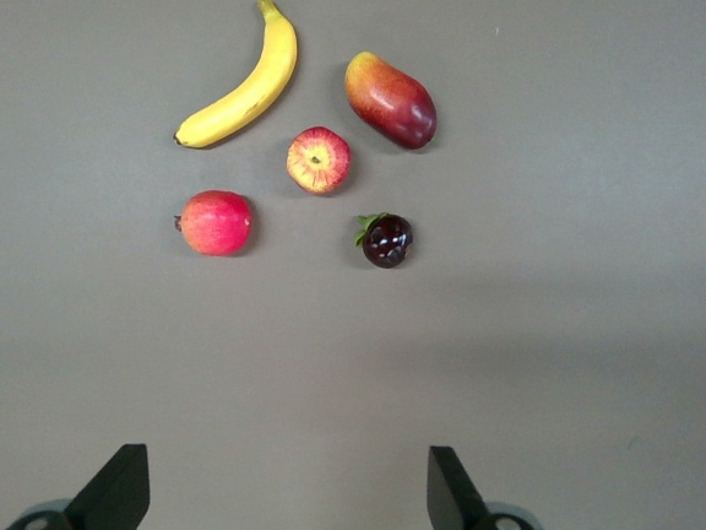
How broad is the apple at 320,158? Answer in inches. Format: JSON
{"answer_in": 2.7}
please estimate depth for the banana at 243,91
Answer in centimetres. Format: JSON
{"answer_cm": 53.2}
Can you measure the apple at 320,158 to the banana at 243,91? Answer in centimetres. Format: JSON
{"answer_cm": 12.5}
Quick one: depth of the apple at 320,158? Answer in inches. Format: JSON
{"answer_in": 19.8}
